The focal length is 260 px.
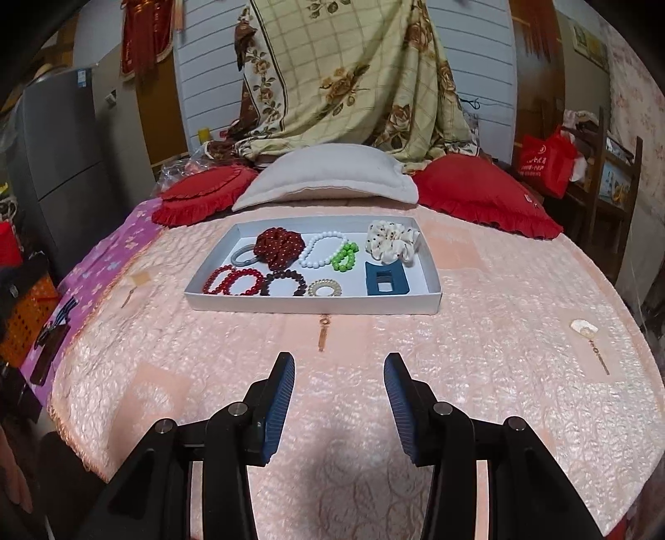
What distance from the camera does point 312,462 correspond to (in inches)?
7.10

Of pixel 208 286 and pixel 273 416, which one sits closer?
pixel 273 416

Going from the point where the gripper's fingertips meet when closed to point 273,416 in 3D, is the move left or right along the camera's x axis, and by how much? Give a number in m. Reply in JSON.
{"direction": "left", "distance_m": 0.022}

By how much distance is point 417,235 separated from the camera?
1.207 ft

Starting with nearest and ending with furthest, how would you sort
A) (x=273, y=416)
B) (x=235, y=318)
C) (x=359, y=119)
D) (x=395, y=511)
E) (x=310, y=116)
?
(x=273, y=416) < (x=395, y=511) < (x=235, y=318) < (x=359, y=119) < (x=310, y=116)

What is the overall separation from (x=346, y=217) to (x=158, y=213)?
2.084 feet

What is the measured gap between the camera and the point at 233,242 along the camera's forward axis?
0.451 m

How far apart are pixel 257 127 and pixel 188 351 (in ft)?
3.575

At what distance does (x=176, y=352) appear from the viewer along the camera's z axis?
0.894 ft

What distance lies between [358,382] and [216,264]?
12.04 inches

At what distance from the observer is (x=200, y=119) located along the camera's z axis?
1015mm

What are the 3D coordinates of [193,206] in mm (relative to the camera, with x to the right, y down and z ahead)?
(-358, -224, 552)

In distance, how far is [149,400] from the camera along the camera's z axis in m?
0.219

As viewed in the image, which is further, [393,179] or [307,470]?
[393,179]

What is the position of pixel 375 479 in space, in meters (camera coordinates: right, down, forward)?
(0.033, 0.148, 0.165)

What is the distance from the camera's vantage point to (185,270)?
1.343 ft

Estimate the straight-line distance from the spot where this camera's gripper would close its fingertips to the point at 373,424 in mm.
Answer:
112

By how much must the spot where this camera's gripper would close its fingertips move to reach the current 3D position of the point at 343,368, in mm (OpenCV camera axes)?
(7, 37, 122)

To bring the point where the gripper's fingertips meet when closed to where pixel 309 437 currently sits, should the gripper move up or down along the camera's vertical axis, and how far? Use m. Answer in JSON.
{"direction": "down", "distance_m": 0.087}

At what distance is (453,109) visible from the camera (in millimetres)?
772

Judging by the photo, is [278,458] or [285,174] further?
[285,174]

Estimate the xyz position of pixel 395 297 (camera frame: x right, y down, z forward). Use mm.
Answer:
(68, 3, 284)

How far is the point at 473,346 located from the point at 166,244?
63.8cm

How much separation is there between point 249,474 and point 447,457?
0.623 ft

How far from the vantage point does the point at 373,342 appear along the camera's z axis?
0.273m

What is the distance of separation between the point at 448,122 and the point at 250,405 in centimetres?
117.5

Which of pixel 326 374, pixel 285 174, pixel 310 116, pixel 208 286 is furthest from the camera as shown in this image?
pixel 310 116
